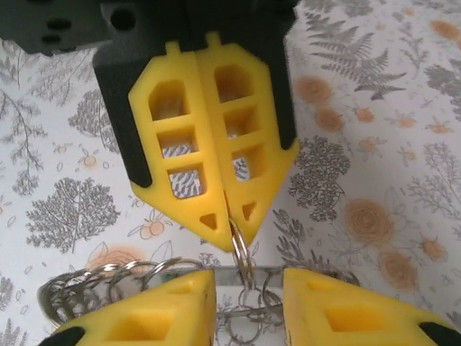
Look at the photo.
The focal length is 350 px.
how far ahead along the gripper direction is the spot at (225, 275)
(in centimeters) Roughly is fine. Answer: Close to 11 centimetres.
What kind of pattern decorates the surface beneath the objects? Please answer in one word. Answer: Botanical
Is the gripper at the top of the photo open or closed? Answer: The gripper at the top of the photo is closed, with its two fingers together.
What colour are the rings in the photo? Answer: The rings are a silvery metallic colour.
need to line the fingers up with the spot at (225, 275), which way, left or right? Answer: Confirmed: left.
